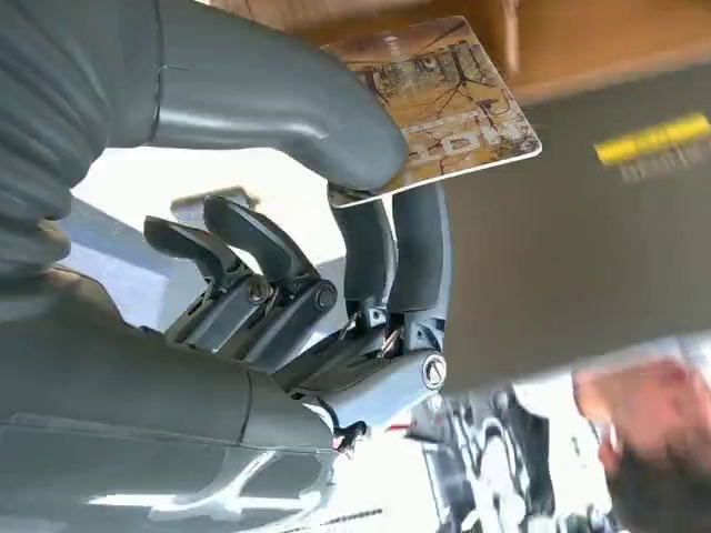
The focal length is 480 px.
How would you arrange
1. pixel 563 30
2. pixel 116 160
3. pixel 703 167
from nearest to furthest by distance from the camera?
pixel 563 30 → pixel 703 167 → pixel 116 160

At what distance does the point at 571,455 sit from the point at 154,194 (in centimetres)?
182.9

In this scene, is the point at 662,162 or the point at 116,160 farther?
the point at 116,160

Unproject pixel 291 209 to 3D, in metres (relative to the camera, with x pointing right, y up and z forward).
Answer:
(-0.065, 0.060, 0.513)

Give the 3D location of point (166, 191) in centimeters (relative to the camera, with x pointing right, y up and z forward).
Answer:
(-17.2, 6.9, 45.8)

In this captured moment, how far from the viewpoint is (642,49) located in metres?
0.194

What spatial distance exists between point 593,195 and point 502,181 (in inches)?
2.51

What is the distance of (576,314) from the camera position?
0.263m

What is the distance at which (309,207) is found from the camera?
0.514m

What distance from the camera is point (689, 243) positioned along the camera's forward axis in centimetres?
26.3

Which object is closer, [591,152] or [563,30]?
[563,30]

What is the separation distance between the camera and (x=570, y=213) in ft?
0.998

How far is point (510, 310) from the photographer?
11.02 inches

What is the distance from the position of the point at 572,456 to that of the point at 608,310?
1796 mm

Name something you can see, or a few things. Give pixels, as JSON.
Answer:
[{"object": "brown patterned card", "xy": [440, 107]}]

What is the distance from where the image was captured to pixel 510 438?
189.0 cm

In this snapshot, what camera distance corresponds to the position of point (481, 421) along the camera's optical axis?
1.972m
